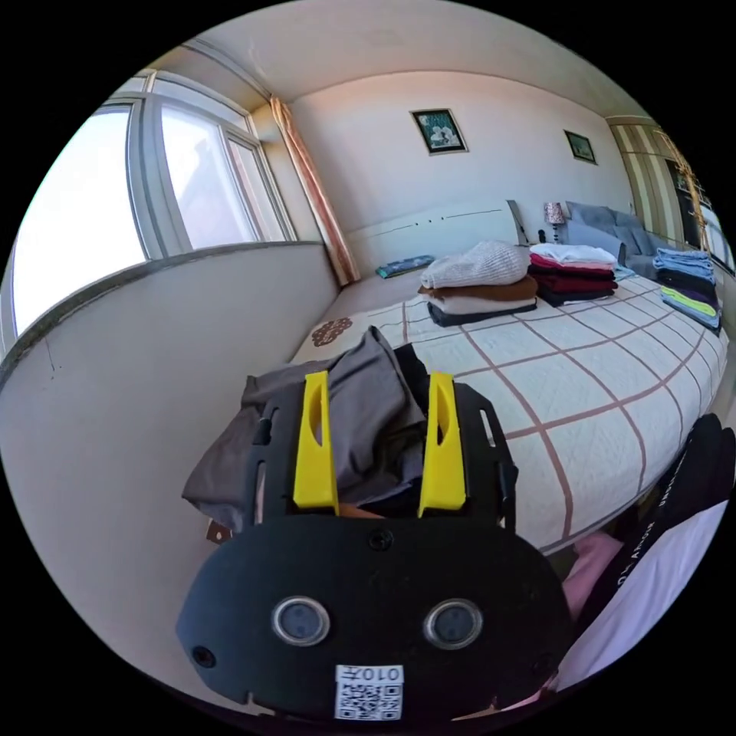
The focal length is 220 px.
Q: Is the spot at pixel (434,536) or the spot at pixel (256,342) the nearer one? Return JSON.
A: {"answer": "spot at pixel (434,536)"}
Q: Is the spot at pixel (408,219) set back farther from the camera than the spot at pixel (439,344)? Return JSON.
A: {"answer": true}
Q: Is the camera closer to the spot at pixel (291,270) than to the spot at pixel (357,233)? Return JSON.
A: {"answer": true}
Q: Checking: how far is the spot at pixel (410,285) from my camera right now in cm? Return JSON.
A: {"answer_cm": 137.3}
